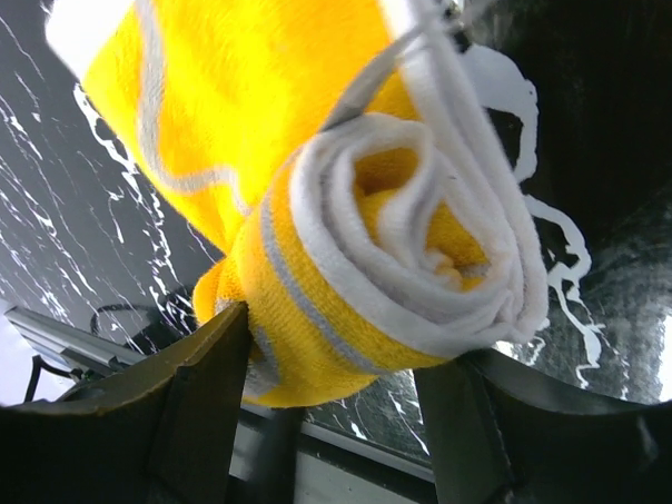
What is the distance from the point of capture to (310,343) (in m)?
0.110

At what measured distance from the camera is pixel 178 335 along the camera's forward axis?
29.5cm

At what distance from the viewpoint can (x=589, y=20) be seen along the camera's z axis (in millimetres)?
82

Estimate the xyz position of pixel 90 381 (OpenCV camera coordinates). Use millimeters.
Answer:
(-266, 140, 465)

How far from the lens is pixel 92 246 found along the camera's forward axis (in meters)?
0.290

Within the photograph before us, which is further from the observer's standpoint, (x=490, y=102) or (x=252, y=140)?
(x=252, y=140)

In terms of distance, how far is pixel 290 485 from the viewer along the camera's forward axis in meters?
0.162

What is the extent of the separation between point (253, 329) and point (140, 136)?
8.1 centimetres

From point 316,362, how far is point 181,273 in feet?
0.483

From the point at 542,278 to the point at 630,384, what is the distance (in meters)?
0.046

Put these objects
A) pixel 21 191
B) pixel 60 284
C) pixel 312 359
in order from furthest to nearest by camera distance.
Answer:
pixel 60 284
pixel 21 191
pixel 312 359

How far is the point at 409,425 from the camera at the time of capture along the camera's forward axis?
198mm

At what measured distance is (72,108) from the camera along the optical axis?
7.99 inches

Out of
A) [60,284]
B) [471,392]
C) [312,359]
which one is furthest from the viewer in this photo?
[60,284]

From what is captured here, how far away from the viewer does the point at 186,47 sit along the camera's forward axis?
127 mm

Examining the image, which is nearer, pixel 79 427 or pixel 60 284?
pixel 79 427

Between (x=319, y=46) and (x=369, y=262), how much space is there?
2.22 inches

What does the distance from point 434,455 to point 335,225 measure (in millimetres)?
68

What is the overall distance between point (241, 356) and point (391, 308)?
62 mm

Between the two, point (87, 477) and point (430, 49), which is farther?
point (430, 49)

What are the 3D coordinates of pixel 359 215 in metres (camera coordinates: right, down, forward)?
(0.005, -0.008, 0.095)

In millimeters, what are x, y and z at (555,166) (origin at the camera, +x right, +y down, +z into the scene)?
(50, -20, 100)

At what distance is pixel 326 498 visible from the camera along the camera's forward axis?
1.019 feet
